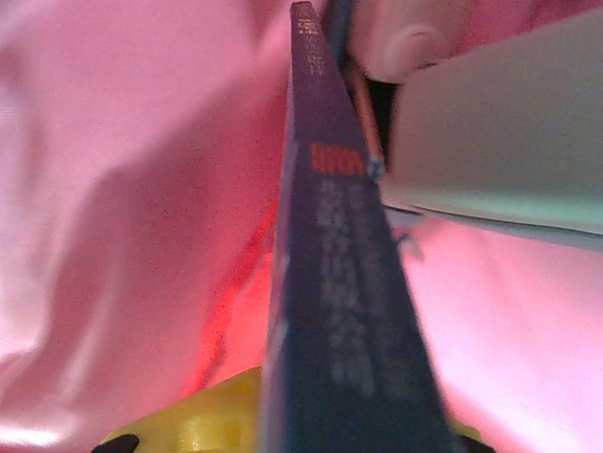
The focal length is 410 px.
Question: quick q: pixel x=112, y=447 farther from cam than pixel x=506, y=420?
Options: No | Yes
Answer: No

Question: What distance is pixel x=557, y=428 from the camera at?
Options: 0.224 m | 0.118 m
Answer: 0.224 m

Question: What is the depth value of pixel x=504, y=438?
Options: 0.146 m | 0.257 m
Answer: 0.257 m

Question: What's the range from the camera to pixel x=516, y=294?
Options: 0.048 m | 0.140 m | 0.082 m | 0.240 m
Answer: 0.240 m

